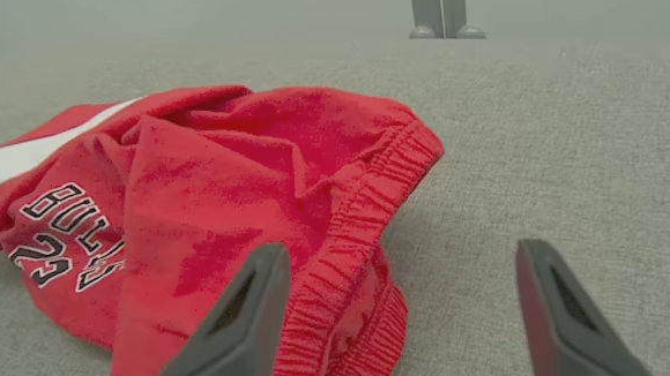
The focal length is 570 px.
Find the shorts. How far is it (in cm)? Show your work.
Location: (218, 181)
Edges: (110, 351), (326, 88)
Span in pixels = sqrt((326 - 110)^2 + (351 - 88)^2) = 340 px
Real span: about 12.8 cm
Depth = focal length * real span / span in pixels = 570 * 12.8 / 340 = 21.5 cm
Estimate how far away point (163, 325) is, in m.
0.189
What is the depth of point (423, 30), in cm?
80.0
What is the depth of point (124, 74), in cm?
48.3
